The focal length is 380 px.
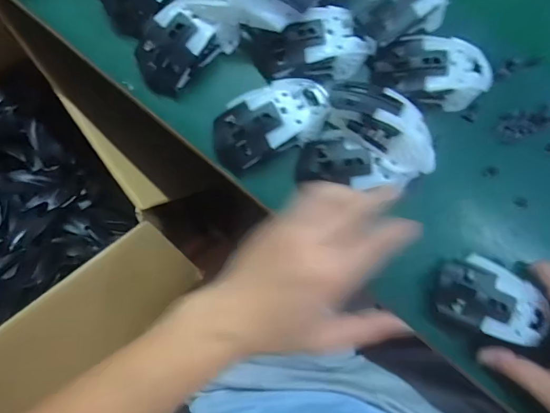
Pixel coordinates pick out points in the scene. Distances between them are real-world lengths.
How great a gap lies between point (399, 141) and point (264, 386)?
0.298m

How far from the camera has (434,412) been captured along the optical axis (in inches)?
17.54

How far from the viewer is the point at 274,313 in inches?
10.24

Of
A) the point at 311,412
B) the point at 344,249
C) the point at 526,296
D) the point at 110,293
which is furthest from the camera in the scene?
the point at 110,293

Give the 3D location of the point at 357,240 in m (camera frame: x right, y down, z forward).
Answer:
(0.059, 0.024, 0.274)

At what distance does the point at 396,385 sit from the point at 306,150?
0.961 feet

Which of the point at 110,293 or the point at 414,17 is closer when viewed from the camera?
the point at 414,17

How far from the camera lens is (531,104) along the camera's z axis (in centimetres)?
39.0

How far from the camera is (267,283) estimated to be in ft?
0.874

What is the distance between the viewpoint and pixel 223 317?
260 mm

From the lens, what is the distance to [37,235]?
589 millimetres

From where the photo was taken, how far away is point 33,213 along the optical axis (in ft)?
1.935

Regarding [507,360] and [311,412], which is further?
[311,412]

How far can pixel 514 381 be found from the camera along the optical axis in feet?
1.135

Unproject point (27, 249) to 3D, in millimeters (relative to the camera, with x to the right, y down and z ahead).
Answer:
(-378, 66, 580)

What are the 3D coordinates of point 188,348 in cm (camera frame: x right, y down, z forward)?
(-5.8, 9.6, 25.7)

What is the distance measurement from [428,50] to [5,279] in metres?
0.640

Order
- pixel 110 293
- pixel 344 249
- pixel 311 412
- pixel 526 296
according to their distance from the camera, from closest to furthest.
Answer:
pixel 344 249, pixel 526 296, pixel 311 412, pixel 110 293

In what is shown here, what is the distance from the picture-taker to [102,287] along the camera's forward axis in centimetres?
45.6

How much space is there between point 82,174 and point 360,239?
1.643 feet

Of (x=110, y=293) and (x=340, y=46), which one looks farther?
(x=110, y=293)

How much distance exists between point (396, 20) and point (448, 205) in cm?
19.6

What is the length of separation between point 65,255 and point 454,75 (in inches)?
22.94
